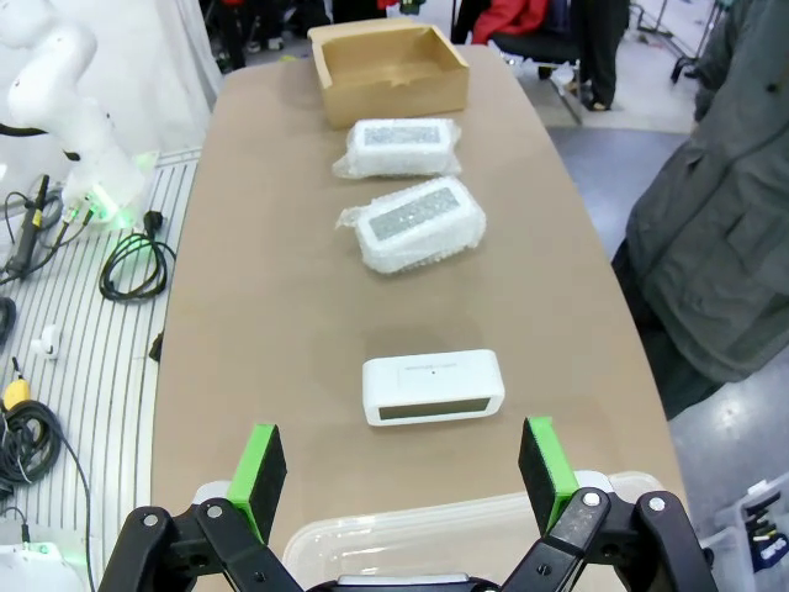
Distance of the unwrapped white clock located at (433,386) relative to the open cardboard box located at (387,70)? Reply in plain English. Roughly 674 millimetres in a straight line.
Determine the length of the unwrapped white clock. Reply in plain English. Approximately 131 millimetres.
